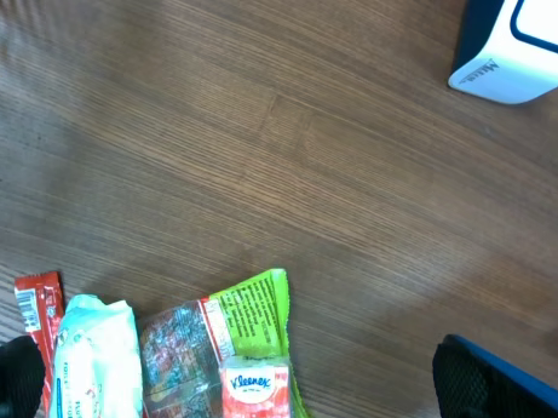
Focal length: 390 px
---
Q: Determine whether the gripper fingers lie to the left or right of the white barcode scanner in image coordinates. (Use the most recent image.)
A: Left
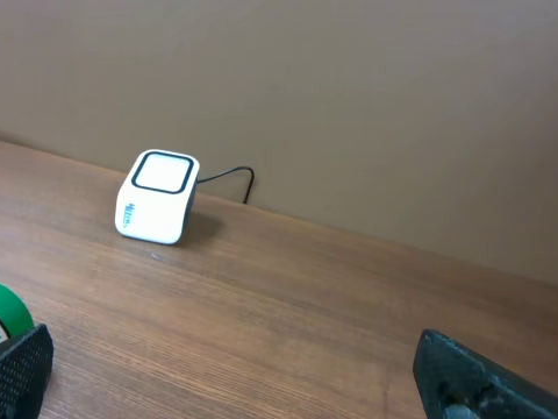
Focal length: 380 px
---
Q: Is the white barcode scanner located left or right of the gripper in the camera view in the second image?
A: Left
